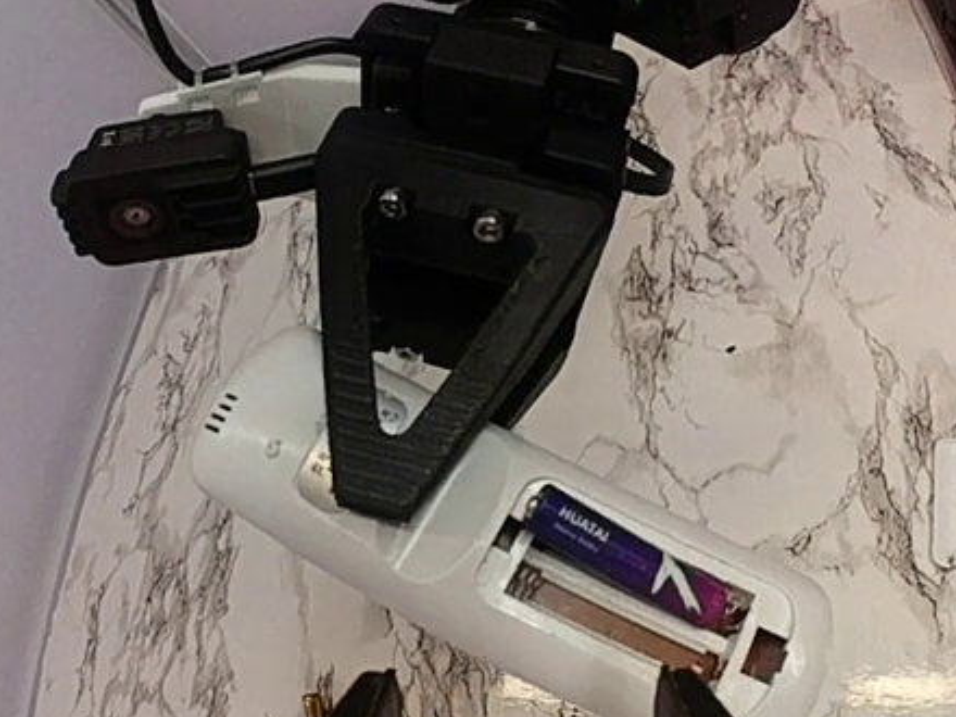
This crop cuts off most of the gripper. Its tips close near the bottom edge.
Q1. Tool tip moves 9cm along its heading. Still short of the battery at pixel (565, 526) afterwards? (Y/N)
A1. N

